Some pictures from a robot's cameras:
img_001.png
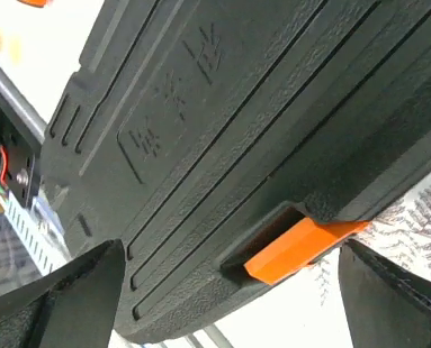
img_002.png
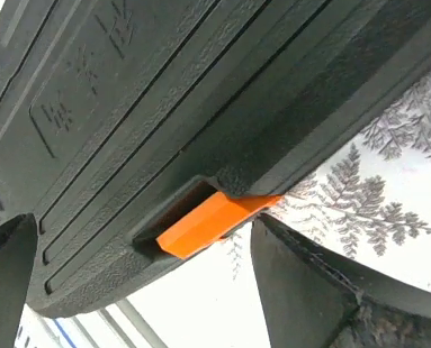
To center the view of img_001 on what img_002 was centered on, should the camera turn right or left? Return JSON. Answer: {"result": "right"}
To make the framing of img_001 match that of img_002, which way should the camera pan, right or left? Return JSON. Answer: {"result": "right"}
